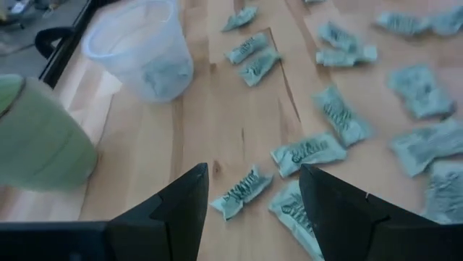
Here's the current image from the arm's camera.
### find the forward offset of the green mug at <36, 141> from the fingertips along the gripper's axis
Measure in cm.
It's 7.9 centimeters.

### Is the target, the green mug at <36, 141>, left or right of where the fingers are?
Easy: left.

